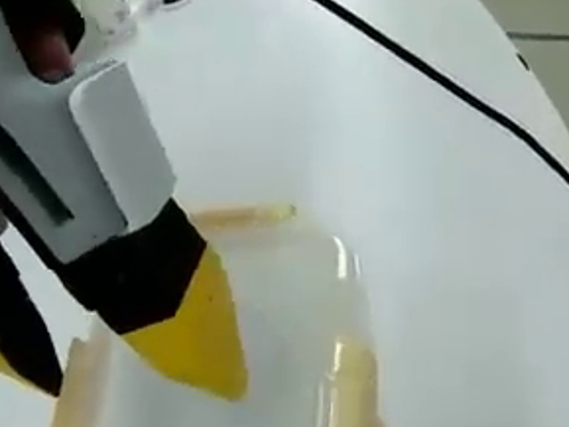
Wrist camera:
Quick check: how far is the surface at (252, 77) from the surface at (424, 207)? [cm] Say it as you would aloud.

twenty-one centimetres

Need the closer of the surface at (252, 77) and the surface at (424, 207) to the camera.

the surface at (424, 207)

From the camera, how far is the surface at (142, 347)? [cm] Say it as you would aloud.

nine centimetres

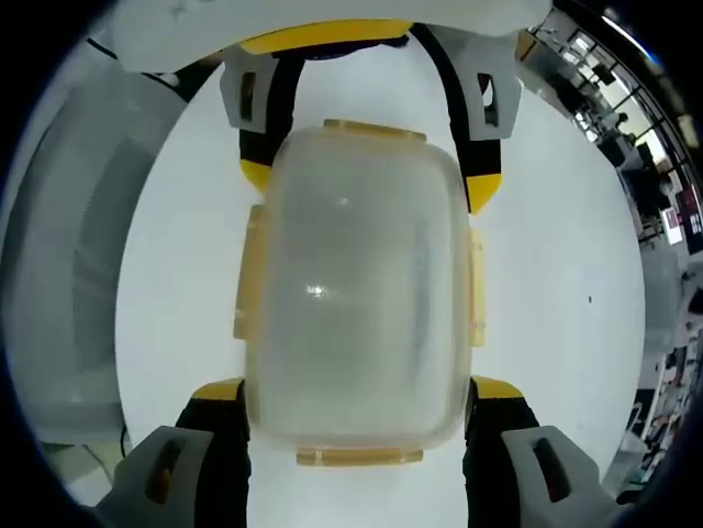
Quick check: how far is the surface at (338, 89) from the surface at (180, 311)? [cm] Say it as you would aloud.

twenty-eight centimetres

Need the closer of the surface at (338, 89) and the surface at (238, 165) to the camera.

the surface at (238, 165)

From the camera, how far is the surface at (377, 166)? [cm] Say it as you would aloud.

twelve centimetres

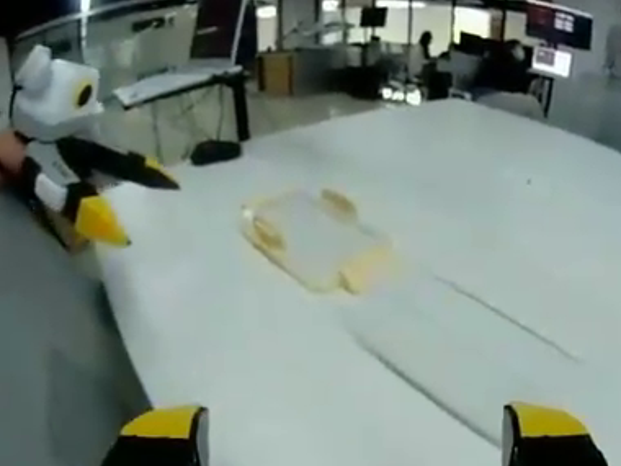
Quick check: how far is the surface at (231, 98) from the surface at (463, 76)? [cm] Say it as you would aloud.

two hundred fifty-seven centimetres

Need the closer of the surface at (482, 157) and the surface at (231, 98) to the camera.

the surface at (482, 157)

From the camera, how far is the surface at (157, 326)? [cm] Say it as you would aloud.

twenty-eight centimetres

